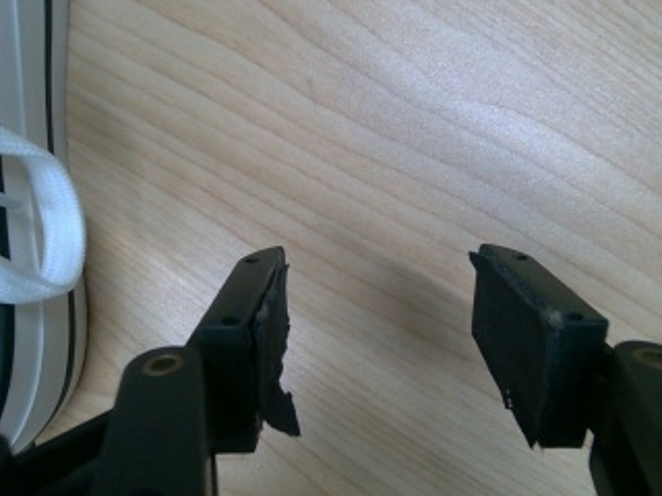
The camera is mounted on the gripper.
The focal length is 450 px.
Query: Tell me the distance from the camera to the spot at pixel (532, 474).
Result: Approximately 0.131 m
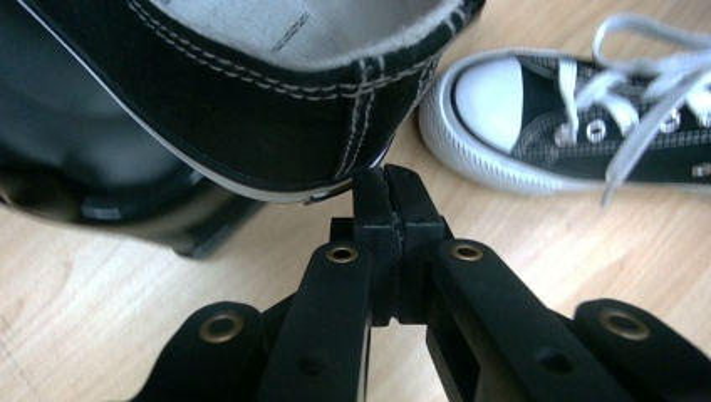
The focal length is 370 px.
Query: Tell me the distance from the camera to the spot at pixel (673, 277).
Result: Approximately 0.226 m
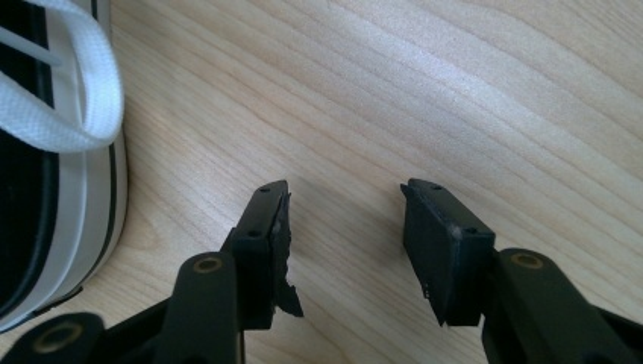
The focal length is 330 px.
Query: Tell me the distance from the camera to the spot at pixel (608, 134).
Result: Approximately 0.110 m
